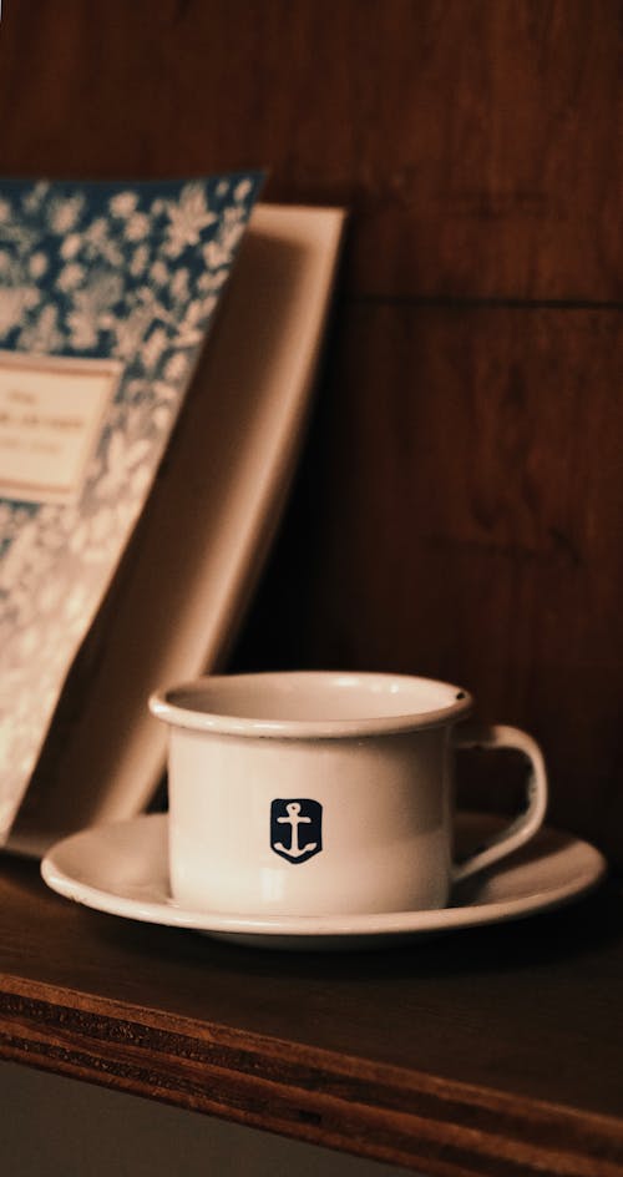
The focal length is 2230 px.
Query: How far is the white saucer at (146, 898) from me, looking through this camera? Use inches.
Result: 22.9 in
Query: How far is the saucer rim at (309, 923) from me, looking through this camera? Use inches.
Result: 21.5 in
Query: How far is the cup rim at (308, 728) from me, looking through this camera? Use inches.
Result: 21.9 in
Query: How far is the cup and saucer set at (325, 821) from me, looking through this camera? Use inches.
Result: 22.2 in
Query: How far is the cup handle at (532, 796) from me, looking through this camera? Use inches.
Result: 24.0 in
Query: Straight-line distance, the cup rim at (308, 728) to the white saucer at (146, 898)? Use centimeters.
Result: 6.7 cm
